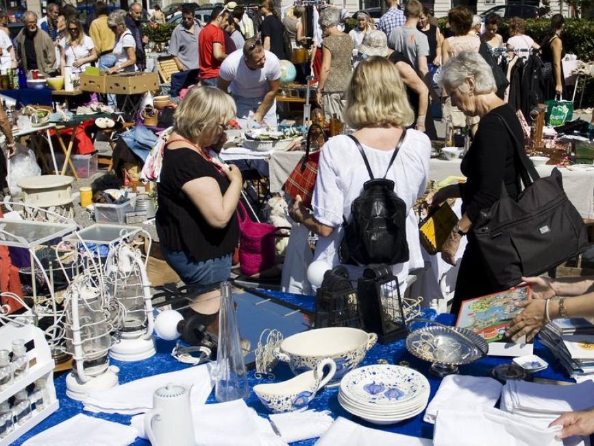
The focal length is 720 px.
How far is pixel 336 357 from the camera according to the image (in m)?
2.15

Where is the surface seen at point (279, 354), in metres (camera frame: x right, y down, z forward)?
(-0.05, 0.41, 2.26)

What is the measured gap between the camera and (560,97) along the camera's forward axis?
9.92m

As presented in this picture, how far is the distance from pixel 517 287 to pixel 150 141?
16.9 ft

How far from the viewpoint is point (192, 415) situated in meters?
1.90

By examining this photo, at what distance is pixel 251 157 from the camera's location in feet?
19.0

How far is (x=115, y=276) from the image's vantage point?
2.49 metres

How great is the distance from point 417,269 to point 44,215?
7.39ft

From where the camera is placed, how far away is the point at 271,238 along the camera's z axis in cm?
458

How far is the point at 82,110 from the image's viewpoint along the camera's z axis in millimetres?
8629

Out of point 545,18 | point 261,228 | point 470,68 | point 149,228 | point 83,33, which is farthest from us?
point 545,18

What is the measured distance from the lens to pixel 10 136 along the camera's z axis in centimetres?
612

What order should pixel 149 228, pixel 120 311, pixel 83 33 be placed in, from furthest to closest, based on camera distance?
pixel 83 33 → pixel 149 228 → pixel 120 311

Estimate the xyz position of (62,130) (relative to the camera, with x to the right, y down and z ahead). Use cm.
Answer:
(-256, -101, 829)

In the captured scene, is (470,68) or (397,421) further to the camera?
(470,68)

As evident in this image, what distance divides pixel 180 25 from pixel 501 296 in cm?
909

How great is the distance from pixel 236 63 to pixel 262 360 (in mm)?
4677

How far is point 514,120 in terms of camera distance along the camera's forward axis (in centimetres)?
310

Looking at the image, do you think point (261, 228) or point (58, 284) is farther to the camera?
point (261, 228)

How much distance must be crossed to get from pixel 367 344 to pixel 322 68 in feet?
19.0

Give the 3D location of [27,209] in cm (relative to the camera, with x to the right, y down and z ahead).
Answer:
(-157, -8, 443)

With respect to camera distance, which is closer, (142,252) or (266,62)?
(142,252)

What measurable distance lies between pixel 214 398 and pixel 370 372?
0.47 m
